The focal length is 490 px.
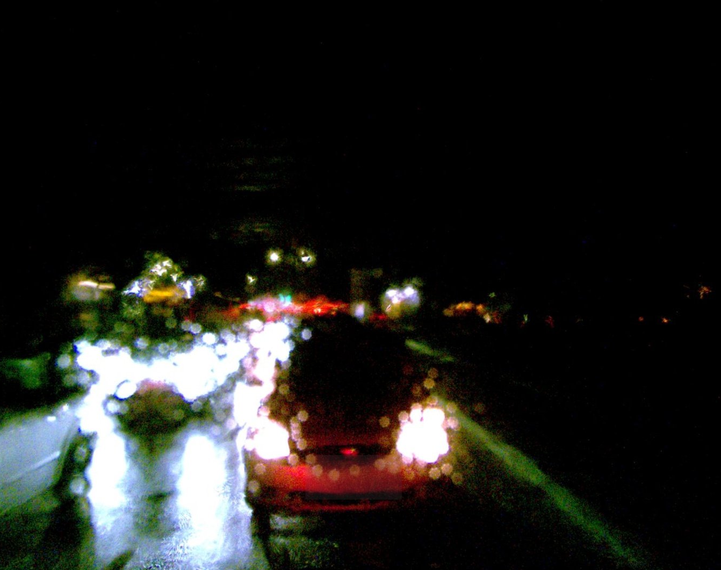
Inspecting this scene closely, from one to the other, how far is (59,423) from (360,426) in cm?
253

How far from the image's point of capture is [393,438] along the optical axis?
3.51 meters

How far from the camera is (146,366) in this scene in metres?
7.93

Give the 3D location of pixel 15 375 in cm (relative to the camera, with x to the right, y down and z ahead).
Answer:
(-280, 72, 386)

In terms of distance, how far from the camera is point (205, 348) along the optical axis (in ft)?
33.5

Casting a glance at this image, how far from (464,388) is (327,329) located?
306 cm

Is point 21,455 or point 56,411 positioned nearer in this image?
point 21,455

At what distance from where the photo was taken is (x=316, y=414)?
3.99 m

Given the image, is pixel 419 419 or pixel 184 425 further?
pixel 184 425

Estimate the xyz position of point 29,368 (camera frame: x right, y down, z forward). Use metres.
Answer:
(-2.83, 0.70, 4.07)

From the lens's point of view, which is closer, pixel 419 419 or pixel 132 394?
pixel 419 419

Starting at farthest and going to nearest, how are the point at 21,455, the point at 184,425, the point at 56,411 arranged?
the point at 184,425, the point at 56,411, the point at 21,455

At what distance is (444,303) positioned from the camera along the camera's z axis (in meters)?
74.4

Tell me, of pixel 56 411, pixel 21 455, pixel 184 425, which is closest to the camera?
pixel 21 455

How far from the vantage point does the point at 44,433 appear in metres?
3.71

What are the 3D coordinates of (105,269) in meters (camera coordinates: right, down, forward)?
(-12.99, -0.81, 24.70)

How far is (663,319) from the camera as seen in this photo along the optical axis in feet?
148

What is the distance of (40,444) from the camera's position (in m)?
3.68

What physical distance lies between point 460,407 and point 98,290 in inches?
842

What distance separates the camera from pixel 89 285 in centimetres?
2301

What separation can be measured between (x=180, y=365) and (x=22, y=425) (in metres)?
4.61

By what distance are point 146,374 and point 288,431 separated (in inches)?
208

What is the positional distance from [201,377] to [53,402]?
4.09 meters
